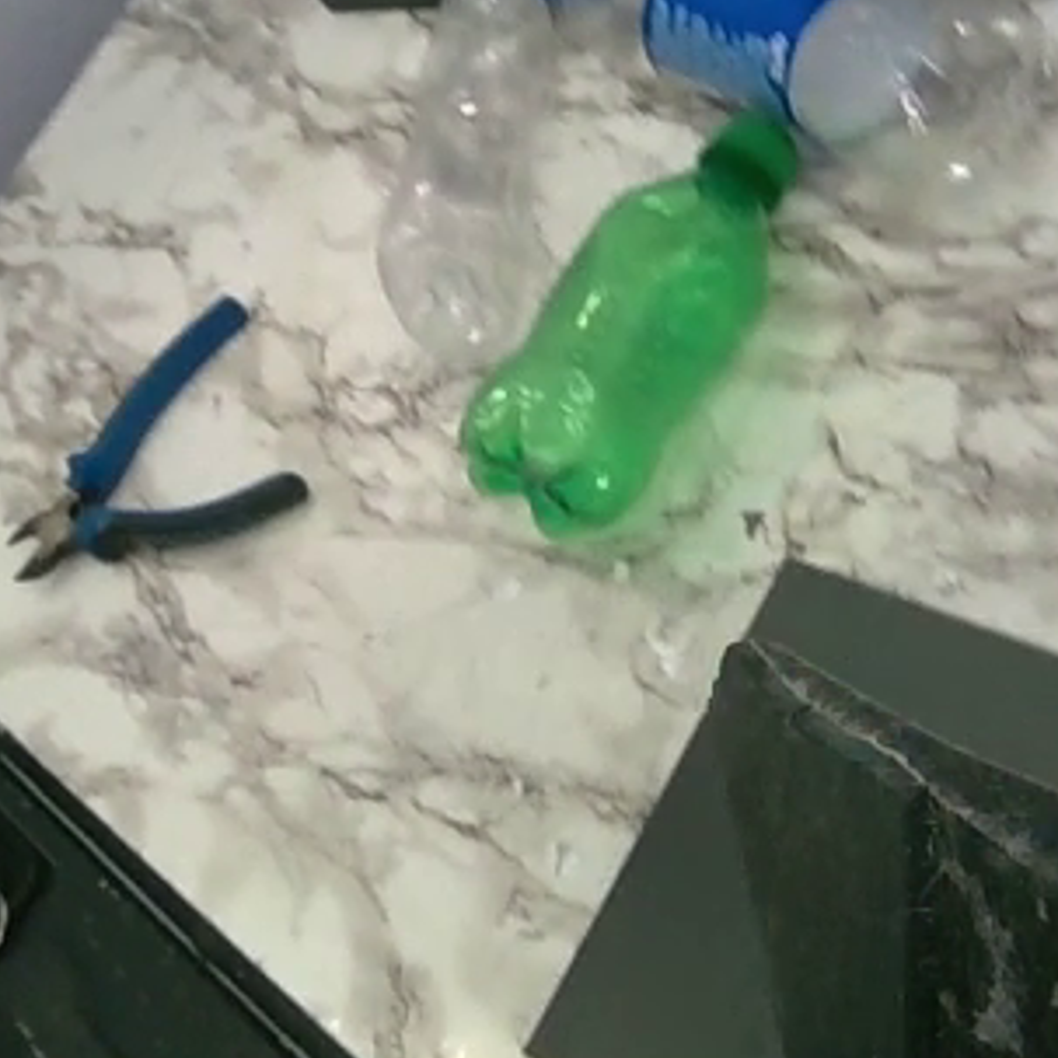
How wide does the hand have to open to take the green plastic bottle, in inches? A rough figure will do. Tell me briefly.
I'd put it at 2 in.
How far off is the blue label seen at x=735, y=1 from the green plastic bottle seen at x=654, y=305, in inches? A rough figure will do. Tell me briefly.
Estimated: 4 in.
